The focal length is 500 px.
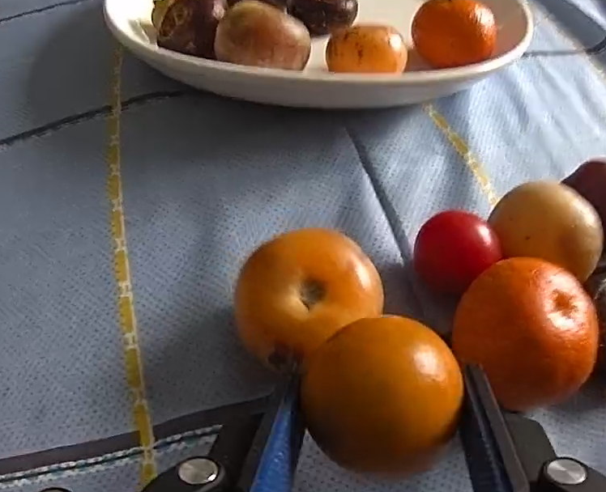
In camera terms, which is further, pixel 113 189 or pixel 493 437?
pixel 113 189

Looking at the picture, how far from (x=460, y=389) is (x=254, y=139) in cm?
15.2

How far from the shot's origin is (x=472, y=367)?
0.369ft

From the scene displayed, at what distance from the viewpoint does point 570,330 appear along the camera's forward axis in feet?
0.39

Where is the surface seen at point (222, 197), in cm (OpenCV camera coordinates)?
(-3.3, -1.9, 20.0)

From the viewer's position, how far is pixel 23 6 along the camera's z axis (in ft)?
1.07

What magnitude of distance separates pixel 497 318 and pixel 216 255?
0.10 m

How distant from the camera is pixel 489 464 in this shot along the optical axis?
0.267 feet

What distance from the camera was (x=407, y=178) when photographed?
0.689ft

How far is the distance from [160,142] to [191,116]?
0.86 inches

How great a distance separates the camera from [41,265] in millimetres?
179

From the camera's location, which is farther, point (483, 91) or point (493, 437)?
point (483, 91)

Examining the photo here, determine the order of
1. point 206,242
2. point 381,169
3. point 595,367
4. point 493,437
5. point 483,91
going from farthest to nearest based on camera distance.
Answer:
point 483,91
point 381,169
point 206,242
point 595,367
point 493,437

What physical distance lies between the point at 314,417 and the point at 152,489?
44mm

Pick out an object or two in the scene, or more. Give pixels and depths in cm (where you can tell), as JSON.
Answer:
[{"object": "bigger orange", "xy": [524, 332], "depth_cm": 12.0}, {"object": "dish", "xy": [471, 67]}]

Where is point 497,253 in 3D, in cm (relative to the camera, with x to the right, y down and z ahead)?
(6.6, 0.3, 16.1)

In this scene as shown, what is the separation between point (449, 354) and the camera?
0.11m

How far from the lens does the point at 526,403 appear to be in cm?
12.6
